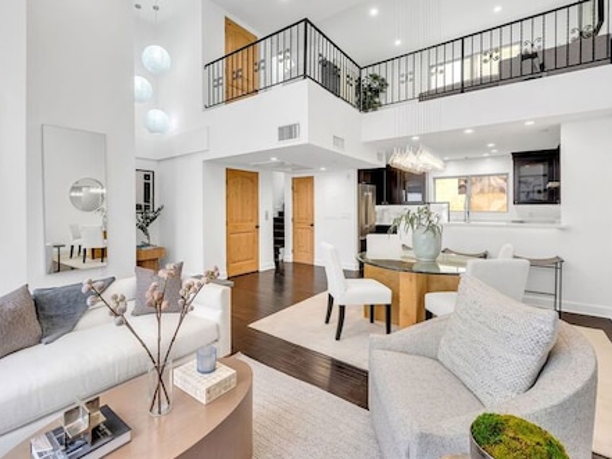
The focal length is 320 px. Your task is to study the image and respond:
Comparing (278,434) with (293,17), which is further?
(293,17)

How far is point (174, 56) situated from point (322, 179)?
401 centimetres

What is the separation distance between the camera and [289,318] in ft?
12.9

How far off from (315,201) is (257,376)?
536cm

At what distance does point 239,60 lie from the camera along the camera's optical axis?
18.8ft

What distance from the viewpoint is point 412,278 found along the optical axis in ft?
11.4

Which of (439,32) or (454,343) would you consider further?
(439,32)

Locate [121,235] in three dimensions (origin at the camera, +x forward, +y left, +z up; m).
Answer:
(3.65, 2.26, -0.06)

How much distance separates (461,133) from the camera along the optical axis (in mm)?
5153

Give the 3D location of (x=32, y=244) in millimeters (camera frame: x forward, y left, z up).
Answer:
(2914, 2751, -148)

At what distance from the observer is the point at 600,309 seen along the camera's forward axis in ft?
14.6

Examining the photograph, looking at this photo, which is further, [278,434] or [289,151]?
[289,151]

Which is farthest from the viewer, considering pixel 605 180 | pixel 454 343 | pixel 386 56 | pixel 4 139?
pixel 386 56

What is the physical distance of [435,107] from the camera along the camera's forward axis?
497 cm

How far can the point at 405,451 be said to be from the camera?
133cm

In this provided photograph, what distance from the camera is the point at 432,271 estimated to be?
3.25 m

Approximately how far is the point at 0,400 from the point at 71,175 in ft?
8.06

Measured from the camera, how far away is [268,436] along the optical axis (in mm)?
1969

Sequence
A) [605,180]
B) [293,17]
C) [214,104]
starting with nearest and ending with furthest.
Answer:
[605,180] < [214,104] < [293,17]

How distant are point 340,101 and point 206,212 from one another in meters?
2.92

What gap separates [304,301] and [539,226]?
331cm

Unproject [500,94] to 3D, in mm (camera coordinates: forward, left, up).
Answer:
(4531, -2544, 1830)

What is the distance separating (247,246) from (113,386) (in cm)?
470
